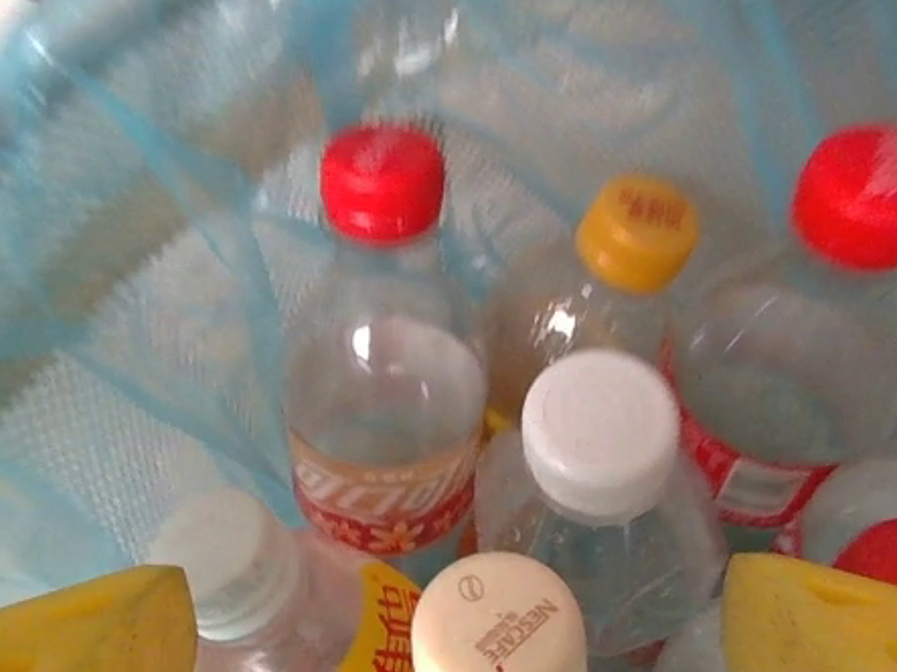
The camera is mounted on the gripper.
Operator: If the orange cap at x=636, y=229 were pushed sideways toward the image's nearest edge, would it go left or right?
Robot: right
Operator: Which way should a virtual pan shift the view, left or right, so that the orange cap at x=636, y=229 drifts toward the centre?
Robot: right
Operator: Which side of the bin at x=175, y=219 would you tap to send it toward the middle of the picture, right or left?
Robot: left
